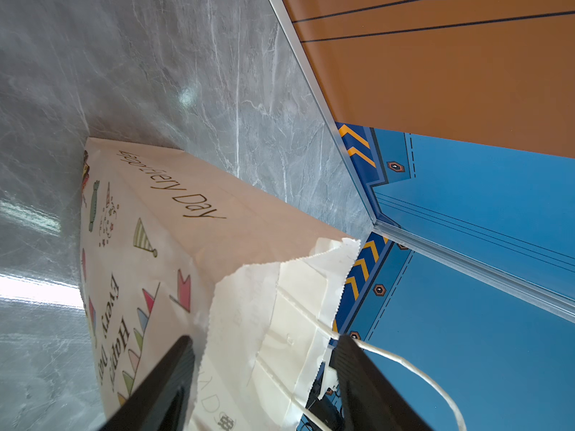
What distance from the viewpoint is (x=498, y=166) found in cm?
46.4

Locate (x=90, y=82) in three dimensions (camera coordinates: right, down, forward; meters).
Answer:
(-0.206, -0.130, 0.232)

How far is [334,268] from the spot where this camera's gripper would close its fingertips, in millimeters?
94

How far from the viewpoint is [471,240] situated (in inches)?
29.71

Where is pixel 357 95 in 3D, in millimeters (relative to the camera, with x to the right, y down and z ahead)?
(134, -221, 483)

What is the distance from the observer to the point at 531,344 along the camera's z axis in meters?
0.771

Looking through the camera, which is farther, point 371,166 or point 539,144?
point 371,166

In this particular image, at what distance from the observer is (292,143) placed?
48.6cm

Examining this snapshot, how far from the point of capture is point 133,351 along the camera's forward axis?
130 millimetres

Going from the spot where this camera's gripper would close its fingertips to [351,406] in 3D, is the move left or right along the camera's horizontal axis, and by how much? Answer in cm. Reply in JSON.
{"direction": "right", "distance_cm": 3.0}

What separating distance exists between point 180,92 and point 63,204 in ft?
0.603

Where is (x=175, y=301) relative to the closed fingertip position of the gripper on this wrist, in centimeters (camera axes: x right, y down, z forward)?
(-4.2, -1.3, 0.9)

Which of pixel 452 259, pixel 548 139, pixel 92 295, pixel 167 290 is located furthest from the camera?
pixel 452 259

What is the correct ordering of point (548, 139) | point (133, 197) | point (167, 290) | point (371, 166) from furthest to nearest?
point (371, 166) > point (548, 139) > point (133, 197) > point (167, 290)

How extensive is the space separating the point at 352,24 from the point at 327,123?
198 mm

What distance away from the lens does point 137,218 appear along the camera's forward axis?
5.58 inches

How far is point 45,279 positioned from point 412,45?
1.781 feet

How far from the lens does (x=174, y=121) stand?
0.307 metres

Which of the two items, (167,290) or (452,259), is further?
(452,259)

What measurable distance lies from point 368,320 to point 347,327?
0.082 m

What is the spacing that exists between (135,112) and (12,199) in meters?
0.147

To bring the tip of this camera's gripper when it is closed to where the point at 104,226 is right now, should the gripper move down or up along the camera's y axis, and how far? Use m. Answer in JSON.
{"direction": "up", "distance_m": 0.040}

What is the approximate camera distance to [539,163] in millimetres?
418

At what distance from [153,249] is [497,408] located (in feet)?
3.399

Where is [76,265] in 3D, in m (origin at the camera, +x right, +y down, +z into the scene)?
(-0.261, 0.058, 0.276)

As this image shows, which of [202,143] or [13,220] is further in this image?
[202,143]

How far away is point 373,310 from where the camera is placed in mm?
956
